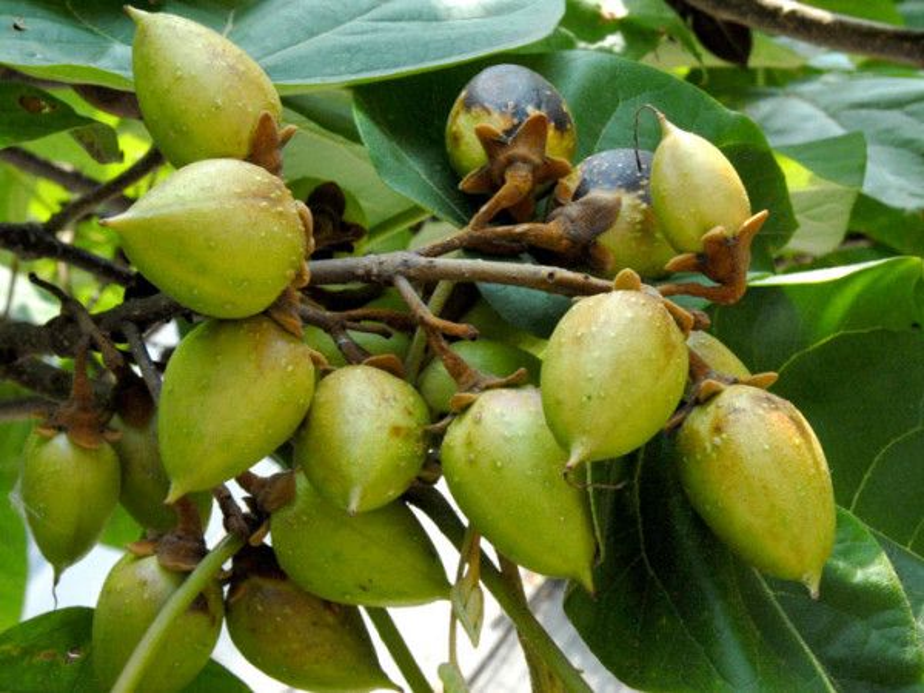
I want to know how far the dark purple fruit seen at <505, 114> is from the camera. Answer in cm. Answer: The dark purple fruit seen at <505, 114> has a depth from the camera of 30.3 centimeters.
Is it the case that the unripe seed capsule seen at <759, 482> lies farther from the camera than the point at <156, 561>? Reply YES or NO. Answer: NO
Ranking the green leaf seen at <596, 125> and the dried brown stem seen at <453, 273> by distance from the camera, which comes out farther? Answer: Between the green leaf seen at <596, 125> and the dried brown stem seen at <453, 273>, the greater distance from the camera belongs to the green leaf.
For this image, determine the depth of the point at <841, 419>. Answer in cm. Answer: The z-distance from the camera to the point at <841, 419> is 33.0 centimeters.
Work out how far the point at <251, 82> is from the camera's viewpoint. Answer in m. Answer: The point at <251, 82> lies at roughly 0.279 meters from the camera.
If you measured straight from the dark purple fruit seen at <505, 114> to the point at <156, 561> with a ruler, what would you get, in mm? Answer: Taking depth into account, the dark purple fruit seen at <505, 114> and the point at <156, 561> are 109 millimeters apart.
